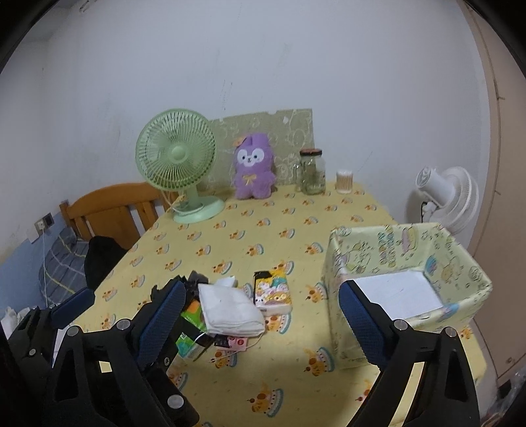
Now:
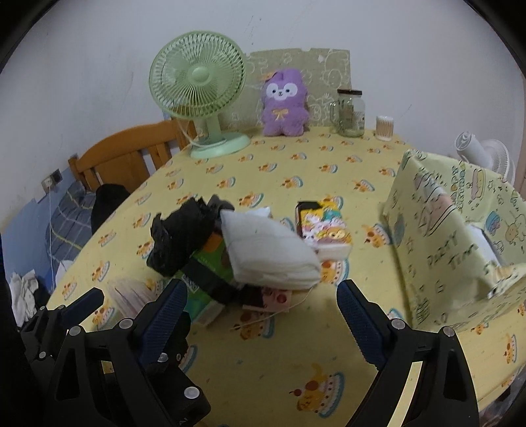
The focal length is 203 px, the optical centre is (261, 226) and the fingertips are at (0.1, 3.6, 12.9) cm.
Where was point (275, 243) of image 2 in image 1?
[233, 307]
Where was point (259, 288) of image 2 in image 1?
[225, 336]
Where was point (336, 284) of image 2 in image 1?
[280, 331]
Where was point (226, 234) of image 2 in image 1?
[202, 301]
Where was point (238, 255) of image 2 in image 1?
[209, 316]
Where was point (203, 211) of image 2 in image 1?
[186, 286]
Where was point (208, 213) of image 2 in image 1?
[189, 288]
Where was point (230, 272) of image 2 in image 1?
[205, 327]
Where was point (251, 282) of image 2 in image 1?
[219, 333]
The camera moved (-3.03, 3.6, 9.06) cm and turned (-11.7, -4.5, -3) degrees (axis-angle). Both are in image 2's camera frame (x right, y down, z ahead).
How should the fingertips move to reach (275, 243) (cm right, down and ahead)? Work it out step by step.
Same point in image 1: (233, 307)
Lens distortion: too large to triangulate
Depth by eye ≈ 15.8 cm
Right of the camera = (x − centre x) × depth ÷ focal length = (275 − 261) × 15.8 ÷ 203 = 1.1 cm
Down from the camera = (y − centre y) × depth ÷ focal length = (243 − 226) × 15.8 ÷ 203 = 1.3 cm
From the fingertips = (right, down, depth) − fingertips = (1.1, 1.3, 15.8) − (0.1, 3.6, 12.9) = (1.0, -2.3, 2.9) cm
Would the fingertips close on that exact spot? no
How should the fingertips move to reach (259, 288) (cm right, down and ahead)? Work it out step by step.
Same point in image 1: (225, 336)
Lens distortion: too large to triangulate
Depth by eye ≈ 17.0 cm
Right of the camera ≈ -0.2 cm
Down from the camera ≈ 5.4 cm
From the fingertips = (right, down, depth) − fingertips = (-0.2, 5.4, 17.0) − (0.1, 3.6, 12.9) = (-0.3, 1.8, 4.1) cm
Would the fingertips close on that exact spot? no
